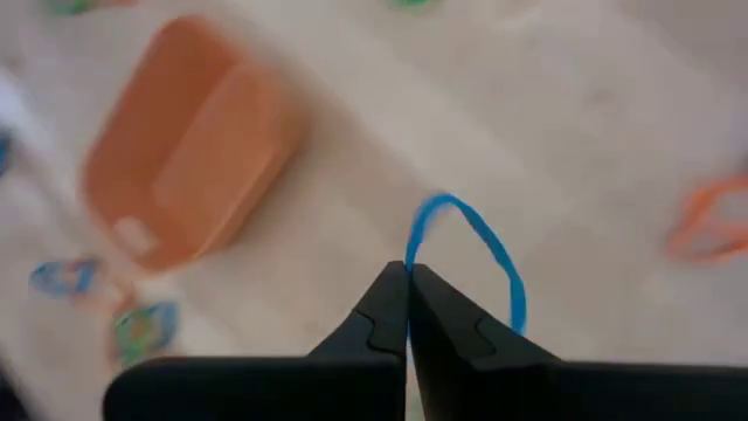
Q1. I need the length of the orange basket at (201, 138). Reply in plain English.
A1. 16.0 cm, roughly.

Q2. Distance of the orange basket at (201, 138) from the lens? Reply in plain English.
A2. The depth is 29.5 cm.

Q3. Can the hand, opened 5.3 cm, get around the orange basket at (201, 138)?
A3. No.

